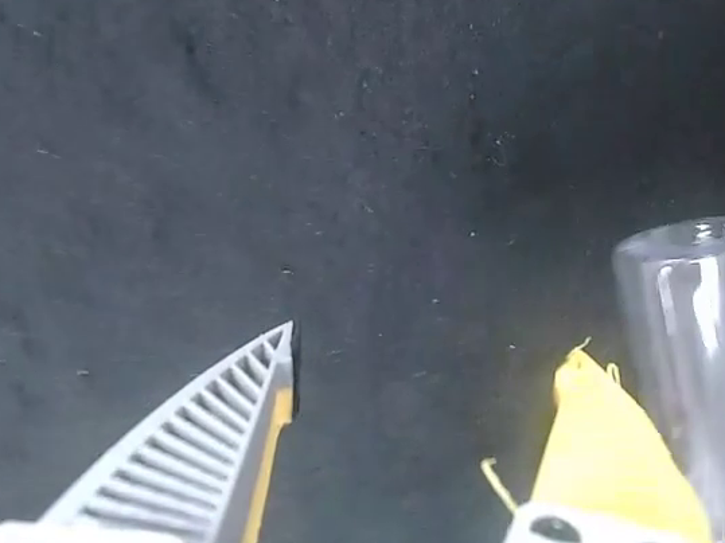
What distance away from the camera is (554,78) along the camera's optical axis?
179 millimetres

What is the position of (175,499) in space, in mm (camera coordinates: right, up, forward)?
(-26, -31, 86)

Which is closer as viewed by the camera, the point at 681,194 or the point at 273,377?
the point at 273,377

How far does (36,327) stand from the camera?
0.748ft

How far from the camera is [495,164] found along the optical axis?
18.7cm

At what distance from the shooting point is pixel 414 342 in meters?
0.203

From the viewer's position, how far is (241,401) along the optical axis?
0.351 feet

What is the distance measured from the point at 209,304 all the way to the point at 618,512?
0.156m

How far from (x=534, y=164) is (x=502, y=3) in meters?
0.048

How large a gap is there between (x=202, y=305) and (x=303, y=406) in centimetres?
5.0

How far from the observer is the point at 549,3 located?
175 millimetres

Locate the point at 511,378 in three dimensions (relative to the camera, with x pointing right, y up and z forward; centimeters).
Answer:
(4.8, -3.5, 20.0)

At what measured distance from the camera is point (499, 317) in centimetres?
19.7

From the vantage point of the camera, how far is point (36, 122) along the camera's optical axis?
211mm

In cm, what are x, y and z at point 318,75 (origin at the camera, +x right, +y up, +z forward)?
(-1.4, 6.2, 19.1)

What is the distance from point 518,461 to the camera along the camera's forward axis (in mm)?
205

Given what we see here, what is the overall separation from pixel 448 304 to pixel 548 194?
0.152 ft

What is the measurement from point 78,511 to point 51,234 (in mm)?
162

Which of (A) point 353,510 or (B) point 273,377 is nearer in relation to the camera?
(B) point 273,377

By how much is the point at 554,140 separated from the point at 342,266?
7.7 cm
